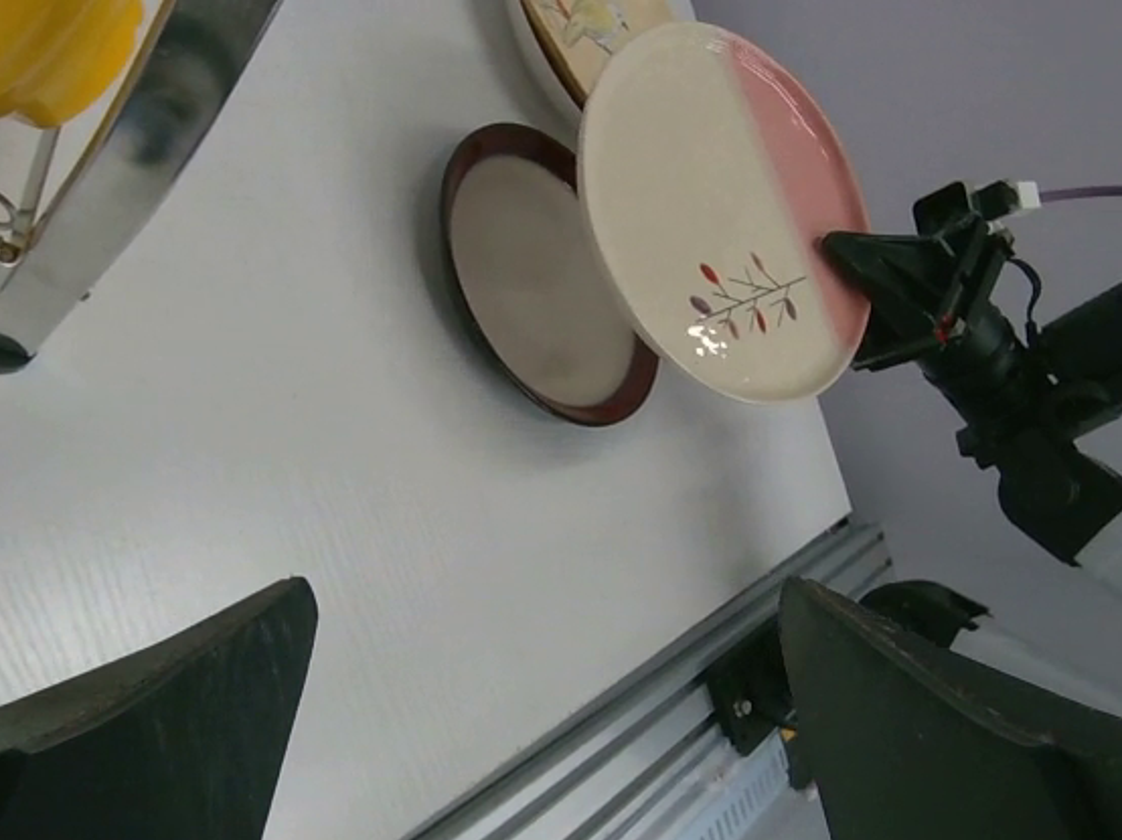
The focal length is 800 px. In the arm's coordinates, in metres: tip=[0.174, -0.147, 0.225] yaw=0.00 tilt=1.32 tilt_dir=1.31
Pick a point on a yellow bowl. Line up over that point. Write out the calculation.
Yellow bowl: at (35, 61)
Where the gripper would land: (125, 677)
Gap right in the image: about -0.086 m
Gap up in the image: about 0.149 m
Image right, in the arm's axes = (cos(yaw), sin(yaw)) = (cos(0.00), sin(0.00)) = (1.000, 0.000)
Image up, in the arm's axes = (-sin(yaw), cos(yaw)) = (0.000, 1.000)
Move = gap right * image right + gap up * image up = -0.086 * (1.000, 0.000) + 0.149 * (0.000, 1.000) = (-0.086, 0.149) m
Goal = tip + move = (0.174, -0.147) + (-0.086, 0.149) = (0.088, 0.002) m
Distance to move = sqrt((-0.086)^2 + 0.149^2) = 0.172 m
Lined up already (within 0.02 m)? 0.172 >= 0.02, so no
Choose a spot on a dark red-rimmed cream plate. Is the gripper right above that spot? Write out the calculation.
Dark red-rimmed cream plate: at (543, 312)
Where the gripper would land: (125, 677)
Gap right in the image: about 0.205 m
Gap up in the image: about 0.241 m
Image right, in the arm's axes = (cos(yaw), sin(yaw)) = (cos(0.00), sin(0.00)) = (1.000, 0.000)
Image up, in the arm's axes = (-sin(yaw), cos(yaw)) = (0.000, 1.000)
Move = gap right * image right + gap up * image up = 0.205 * (1.000, 0.000) + 0.241 * (0.000, 1.000) = (0.205, 0.241) m
Goal = tip + move = (0.174, -0.147) + (0.205, 0.241) = (0.379, 0.094) m
Distance to move = sqrt(0.205^2 + 0.241^2) = 0.316 m
Lined up (within 0.02 m)? 0.316 >= 0.02, so no
